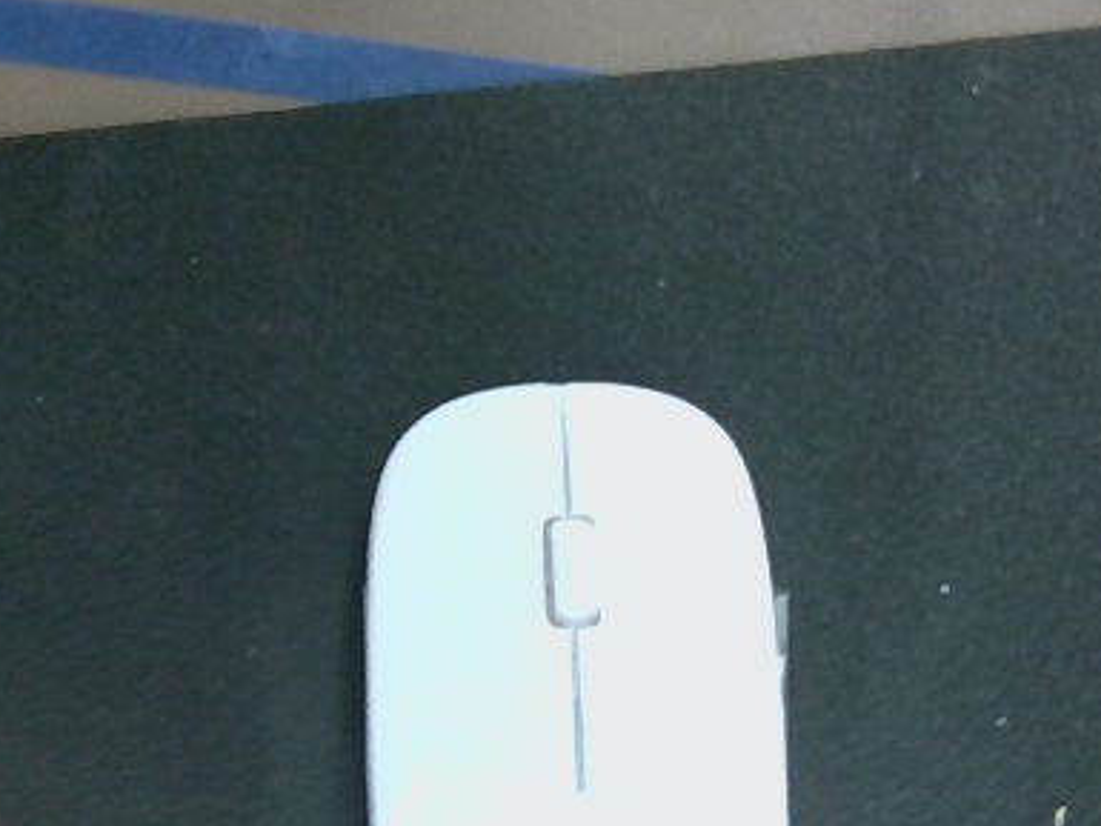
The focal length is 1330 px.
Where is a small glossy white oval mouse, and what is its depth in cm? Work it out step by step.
Pixel: (573, 650)
Endpoints: (369, 772), (786, 759)
Apparent span = sqrt((786 - 369)^2 + (772 - 759)^2) = 417 px
True span ≈ 6.1 cm
Depth = focal length * true span / apparent span = 1330 * 6.1 / 417 = 19.5 cm
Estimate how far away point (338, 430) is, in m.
0.20
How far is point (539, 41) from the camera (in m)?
0.20
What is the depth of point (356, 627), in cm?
20.1
